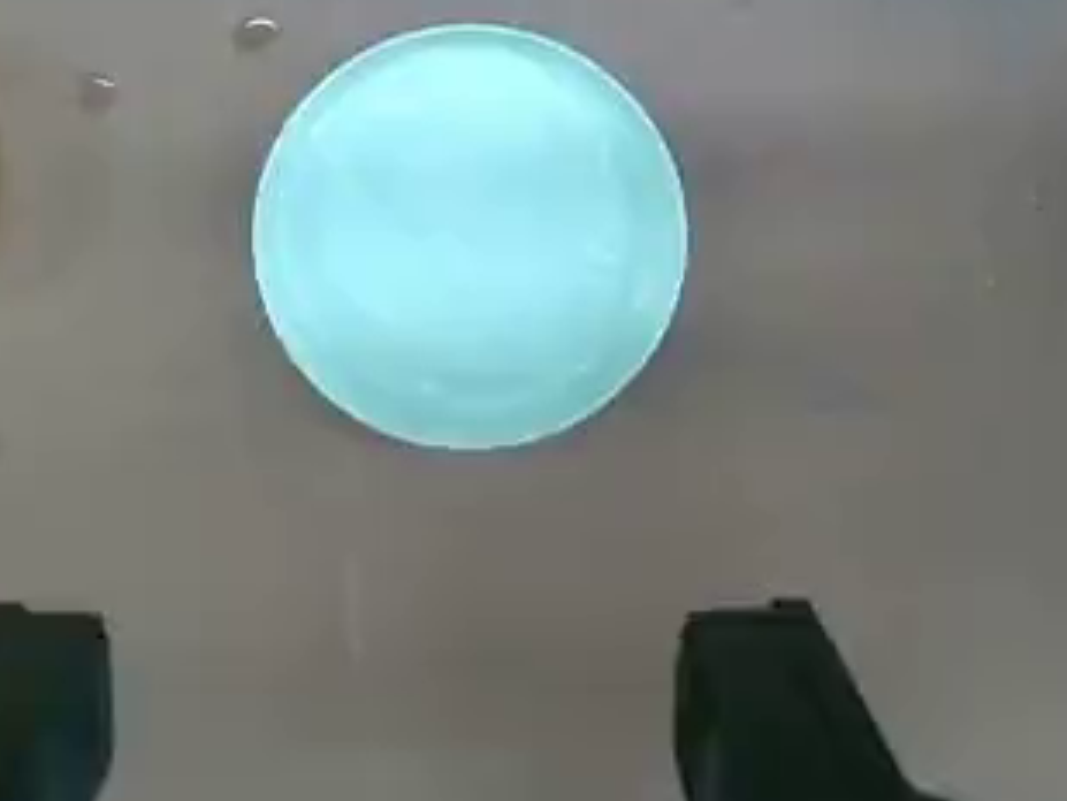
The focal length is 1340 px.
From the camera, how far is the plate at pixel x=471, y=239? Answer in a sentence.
I'd estimate 23.0 inches.
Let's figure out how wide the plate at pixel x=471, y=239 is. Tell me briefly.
The plate at pixel x=471, y=239: about 7.2 inches.
